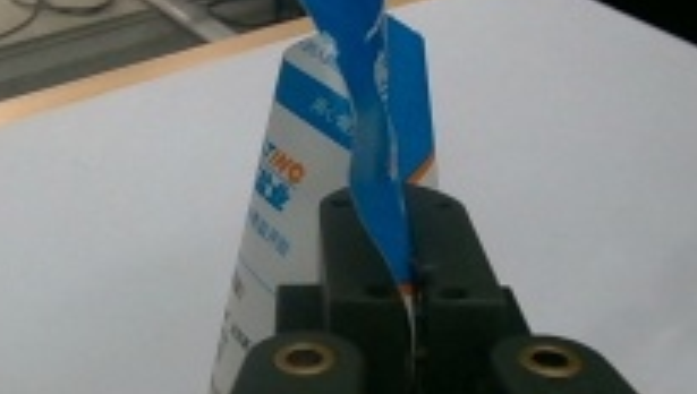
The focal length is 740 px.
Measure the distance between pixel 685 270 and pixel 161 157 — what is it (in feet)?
0.830

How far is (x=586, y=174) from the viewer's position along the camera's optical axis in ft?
1.300

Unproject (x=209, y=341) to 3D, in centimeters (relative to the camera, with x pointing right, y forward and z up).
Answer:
(-5.2, 27.1, -5.4)

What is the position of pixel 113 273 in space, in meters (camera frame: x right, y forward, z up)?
(-0.094, 0.292, -0.031)

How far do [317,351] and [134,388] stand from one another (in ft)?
0.630

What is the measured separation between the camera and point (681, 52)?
1.751 feet

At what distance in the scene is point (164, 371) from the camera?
0.257 meters

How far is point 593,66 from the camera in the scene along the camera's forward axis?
0.499 m

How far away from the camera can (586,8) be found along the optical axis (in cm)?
57.4

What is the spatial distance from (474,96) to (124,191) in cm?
21.6

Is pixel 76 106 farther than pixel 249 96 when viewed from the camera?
No

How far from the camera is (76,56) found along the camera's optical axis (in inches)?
66.89

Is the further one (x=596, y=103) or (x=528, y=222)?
(x=596, y=103)

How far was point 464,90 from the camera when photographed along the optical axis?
0.449 metres

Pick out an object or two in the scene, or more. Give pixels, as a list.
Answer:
- blue sealed strip (365, 113)

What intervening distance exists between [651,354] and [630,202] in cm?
10.6

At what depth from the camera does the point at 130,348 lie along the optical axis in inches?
10.40
